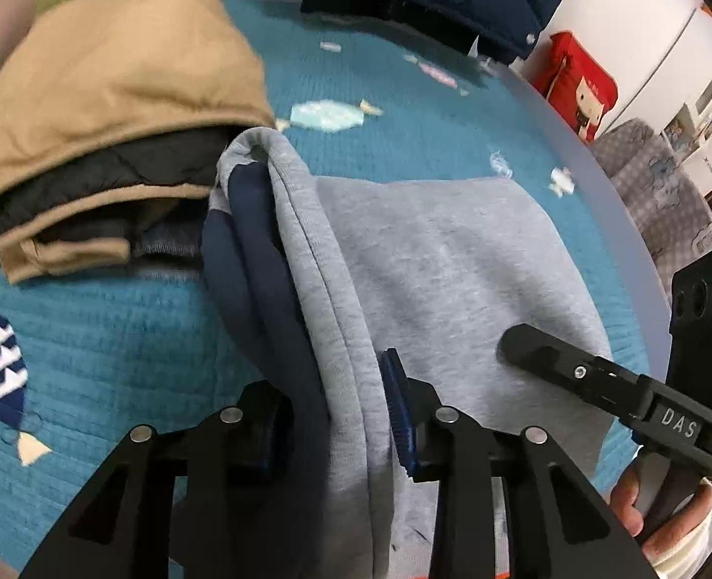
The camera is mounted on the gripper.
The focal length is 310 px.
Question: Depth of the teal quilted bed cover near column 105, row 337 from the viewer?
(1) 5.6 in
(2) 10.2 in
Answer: 1

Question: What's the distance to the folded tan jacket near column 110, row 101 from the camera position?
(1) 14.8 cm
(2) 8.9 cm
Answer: 2

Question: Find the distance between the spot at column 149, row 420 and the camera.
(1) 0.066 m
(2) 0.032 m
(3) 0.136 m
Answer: 3

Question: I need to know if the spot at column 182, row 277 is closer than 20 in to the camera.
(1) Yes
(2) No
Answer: 1

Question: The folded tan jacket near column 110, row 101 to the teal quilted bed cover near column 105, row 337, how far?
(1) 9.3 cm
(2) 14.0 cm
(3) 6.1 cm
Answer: 2

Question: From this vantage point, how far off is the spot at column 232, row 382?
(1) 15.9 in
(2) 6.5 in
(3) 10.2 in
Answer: 2

